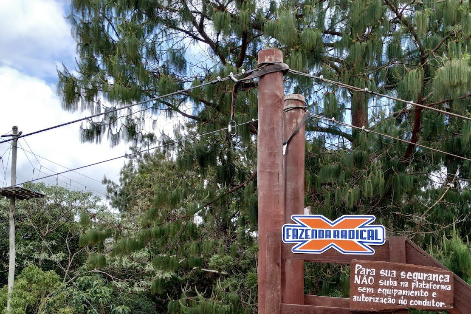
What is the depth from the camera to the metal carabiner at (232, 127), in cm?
432.8
